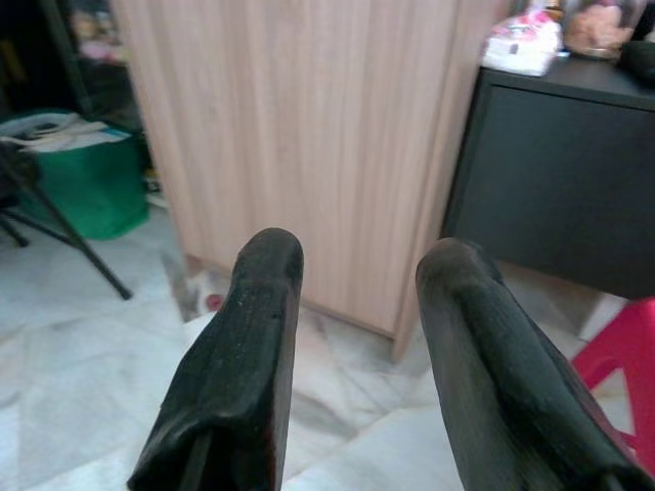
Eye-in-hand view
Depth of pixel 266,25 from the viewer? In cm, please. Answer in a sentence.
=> Pixel 266,25 is at a depth of 56.3 centimetres.
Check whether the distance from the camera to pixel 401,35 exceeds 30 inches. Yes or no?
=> no
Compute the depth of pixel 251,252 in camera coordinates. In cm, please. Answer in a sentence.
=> Relative to the camera, pixel 251,252 sits at a depth of 9.3 centimetres.
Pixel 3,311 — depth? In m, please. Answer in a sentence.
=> Pixel 3,311 lies at roughly 0.921 metres from the camera.
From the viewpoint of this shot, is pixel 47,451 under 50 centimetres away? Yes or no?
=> no
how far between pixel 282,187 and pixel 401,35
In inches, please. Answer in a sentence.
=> Going straight from pixel 282,187 to pixel 401,35 covers 12.6 inches.
